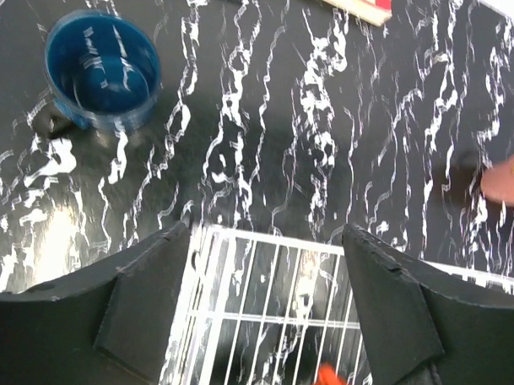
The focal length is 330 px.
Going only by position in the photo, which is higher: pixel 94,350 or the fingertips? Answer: The fingertips.
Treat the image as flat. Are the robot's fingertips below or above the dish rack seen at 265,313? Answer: Above.
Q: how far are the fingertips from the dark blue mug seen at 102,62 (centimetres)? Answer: Roughly 28.4 centimetres.
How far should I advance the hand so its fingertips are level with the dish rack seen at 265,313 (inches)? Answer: Roughly 2.4 inches.
